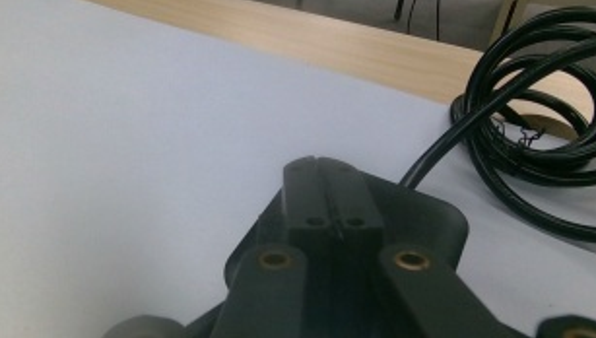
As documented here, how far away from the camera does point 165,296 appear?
0.179 m

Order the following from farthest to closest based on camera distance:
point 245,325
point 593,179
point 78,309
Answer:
point 593,179, point 78,309, point 245,325

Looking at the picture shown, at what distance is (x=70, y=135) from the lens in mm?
254

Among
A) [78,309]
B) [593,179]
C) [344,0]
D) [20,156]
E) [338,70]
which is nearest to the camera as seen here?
[78,309]

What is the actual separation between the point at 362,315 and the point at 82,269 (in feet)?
0.516

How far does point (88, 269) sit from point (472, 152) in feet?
0.629

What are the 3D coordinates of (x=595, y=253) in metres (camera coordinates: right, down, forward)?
(0.130, 0.037, 0.189)

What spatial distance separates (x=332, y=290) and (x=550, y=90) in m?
0.291

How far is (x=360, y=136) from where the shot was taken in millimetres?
242

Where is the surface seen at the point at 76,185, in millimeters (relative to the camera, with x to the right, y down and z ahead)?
(-121, 9, 225)

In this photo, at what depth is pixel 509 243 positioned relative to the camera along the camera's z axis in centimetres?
19.4

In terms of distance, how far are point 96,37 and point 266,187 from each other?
22.0cm

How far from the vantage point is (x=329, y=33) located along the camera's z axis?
360 mm

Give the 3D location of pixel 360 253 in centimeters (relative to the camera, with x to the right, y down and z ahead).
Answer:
(1.1, 1.6, 8.0)

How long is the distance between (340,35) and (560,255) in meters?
0.239

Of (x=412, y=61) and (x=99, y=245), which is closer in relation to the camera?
(x=99, y=245)

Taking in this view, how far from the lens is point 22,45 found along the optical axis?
0.331 meters

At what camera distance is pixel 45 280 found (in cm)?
18.6

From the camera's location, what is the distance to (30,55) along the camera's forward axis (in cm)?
32.0

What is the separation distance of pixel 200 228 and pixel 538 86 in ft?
0.844

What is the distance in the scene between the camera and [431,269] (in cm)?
6.9

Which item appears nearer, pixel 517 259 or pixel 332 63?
pixel 517 259

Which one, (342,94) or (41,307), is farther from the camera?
(342,94)
